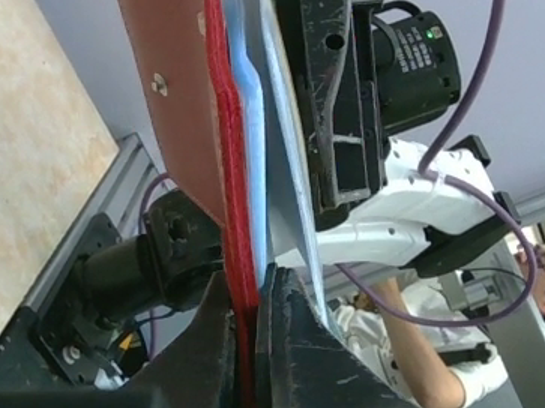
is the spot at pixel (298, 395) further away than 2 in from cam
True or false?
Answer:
true
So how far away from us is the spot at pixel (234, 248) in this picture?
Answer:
12.4 cm
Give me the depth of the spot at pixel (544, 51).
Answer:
76.2 cm
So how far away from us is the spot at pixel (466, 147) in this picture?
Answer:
59.8 cm
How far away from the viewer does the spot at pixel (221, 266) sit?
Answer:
48.4 cm
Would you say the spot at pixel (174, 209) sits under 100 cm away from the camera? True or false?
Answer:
true
